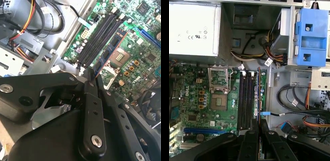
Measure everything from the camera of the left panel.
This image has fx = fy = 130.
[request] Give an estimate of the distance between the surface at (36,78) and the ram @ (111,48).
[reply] 9 cm
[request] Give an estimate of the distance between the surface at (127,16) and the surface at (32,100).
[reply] 29 cm
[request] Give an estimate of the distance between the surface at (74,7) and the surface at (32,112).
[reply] 29 cm
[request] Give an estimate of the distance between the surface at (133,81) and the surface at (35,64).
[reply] 26 cm
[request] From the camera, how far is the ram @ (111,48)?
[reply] 14 cm
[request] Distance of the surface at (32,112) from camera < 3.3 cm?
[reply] no
